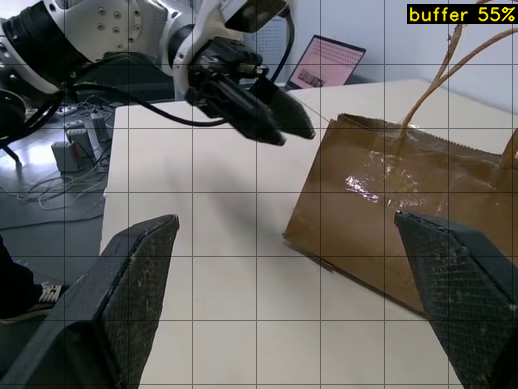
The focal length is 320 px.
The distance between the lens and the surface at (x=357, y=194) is 28.7 cm.
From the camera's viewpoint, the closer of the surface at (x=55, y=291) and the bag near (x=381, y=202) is the bag near (x=381, y=202).
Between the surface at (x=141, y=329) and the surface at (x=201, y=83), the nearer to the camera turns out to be the surface at (x=141, y=329).
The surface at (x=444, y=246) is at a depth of 7.6 cm.
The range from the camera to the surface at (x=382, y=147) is 28.2 cm.
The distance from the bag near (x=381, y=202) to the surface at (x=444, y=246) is 21.2 cm.
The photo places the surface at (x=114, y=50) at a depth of 28.0 cm.
